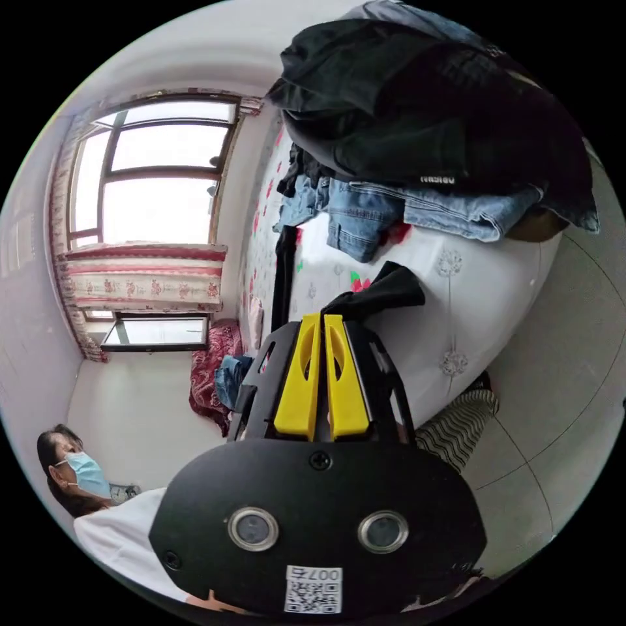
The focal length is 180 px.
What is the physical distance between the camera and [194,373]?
5.701ft

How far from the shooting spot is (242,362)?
112.4 cm

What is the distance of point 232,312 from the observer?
7.438ft

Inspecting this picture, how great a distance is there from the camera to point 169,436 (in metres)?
1.445

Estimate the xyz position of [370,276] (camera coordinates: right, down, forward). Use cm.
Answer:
(9.7, -7.6, 30.2)

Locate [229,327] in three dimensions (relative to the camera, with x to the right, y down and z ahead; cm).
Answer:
(-108.8, 7.9, 218.9)

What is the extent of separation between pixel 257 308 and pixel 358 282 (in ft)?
2.688

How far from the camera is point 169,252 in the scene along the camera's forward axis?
142.3cm

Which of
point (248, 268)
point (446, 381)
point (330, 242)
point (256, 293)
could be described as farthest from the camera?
point (248, 268)

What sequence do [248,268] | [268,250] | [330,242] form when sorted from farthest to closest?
[248,268] → [268,250] → [330,242]

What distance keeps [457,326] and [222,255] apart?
204.5cm

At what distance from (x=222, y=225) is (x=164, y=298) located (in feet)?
3.460

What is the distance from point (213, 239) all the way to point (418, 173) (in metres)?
1.994

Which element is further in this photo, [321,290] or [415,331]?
[321,290]

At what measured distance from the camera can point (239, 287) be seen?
2040mm

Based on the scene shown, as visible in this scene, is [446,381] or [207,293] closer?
[446,381]

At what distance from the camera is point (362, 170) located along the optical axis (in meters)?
0.178

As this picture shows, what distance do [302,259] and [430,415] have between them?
50.8cm

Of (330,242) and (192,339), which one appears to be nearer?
(330,242)

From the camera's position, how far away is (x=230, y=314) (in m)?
2.273

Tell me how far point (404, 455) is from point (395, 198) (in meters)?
0.292

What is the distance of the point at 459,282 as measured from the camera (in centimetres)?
16.9

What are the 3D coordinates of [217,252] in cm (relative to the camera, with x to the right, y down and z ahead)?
(-101.0, -70.7, 167.9)
